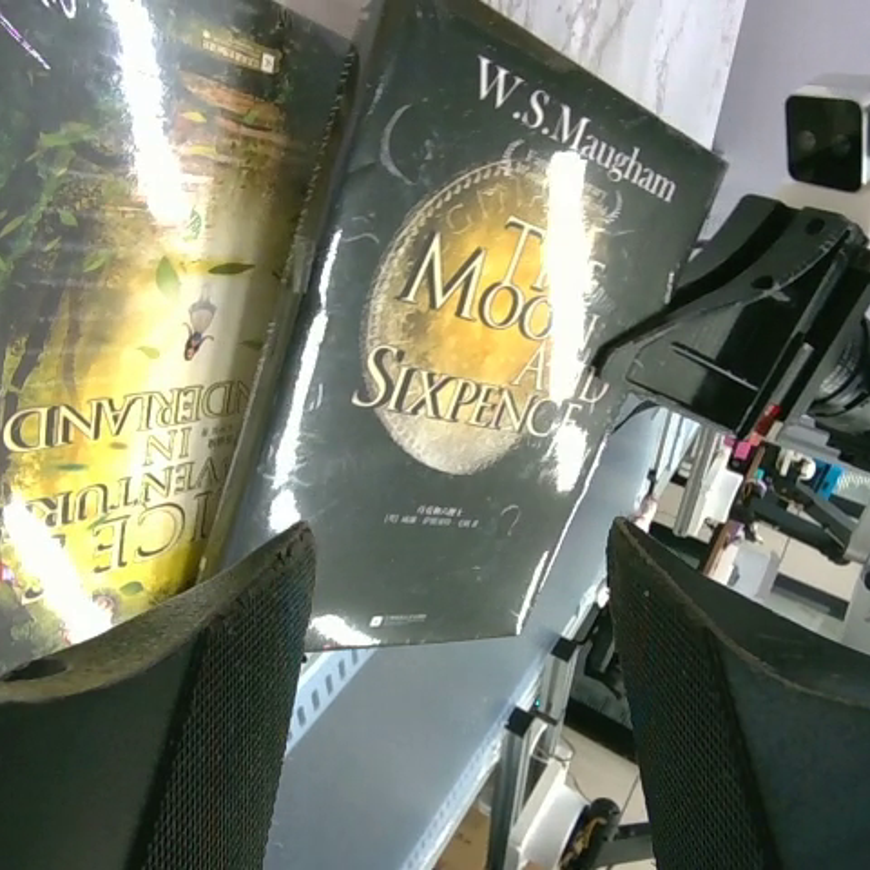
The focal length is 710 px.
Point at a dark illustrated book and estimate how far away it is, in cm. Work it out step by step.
Pixel: (508, 212)
Edges: (310, 642), (564, 61)
Span in the image = √((564 - 310)² + (642 - 61)²) = 634 px
True span ≈ 21.0 cm
Distance = focal length × true span / span in the image = 710 × 21.0 / 634 = 23.5 cm
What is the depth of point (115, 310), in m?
0.17
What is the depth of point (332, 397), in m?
0.22
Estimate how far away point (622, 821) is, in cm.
107.7
